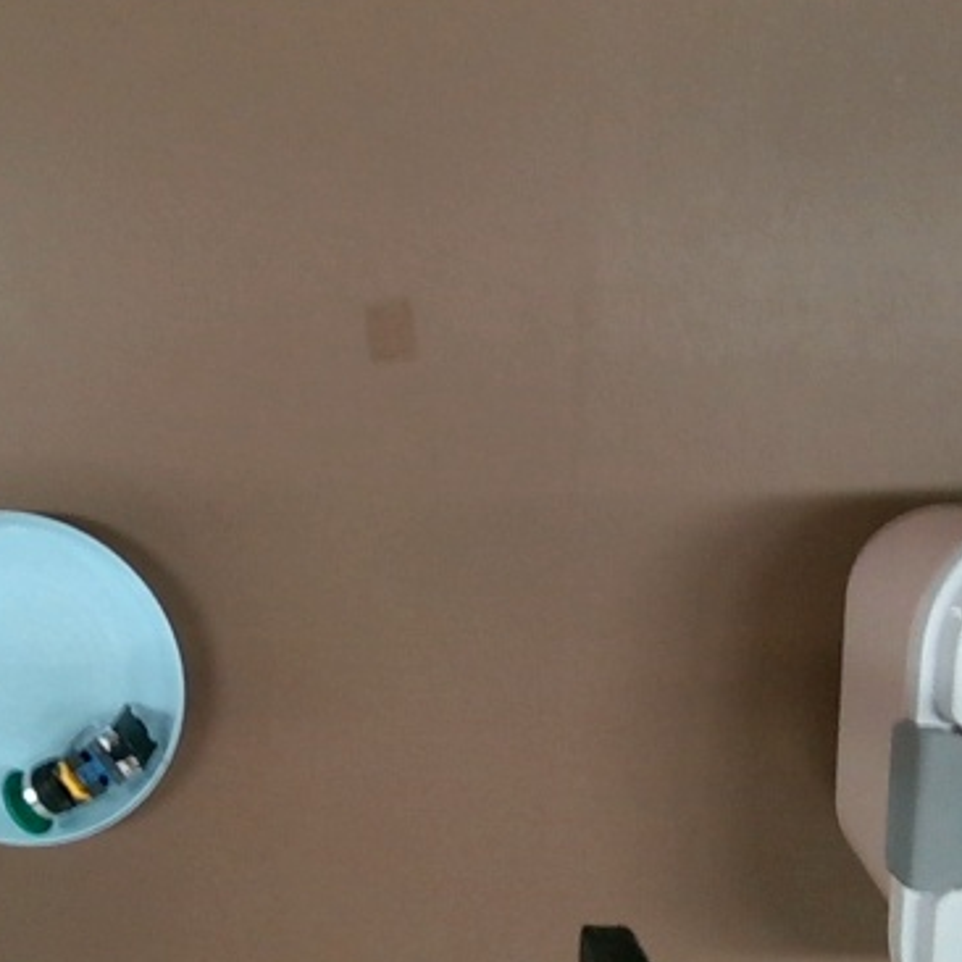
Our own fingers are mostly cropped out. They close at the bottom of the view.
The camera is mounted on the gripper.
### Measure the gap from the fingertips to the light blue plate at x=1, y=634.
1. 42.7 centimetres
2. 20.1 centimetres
1

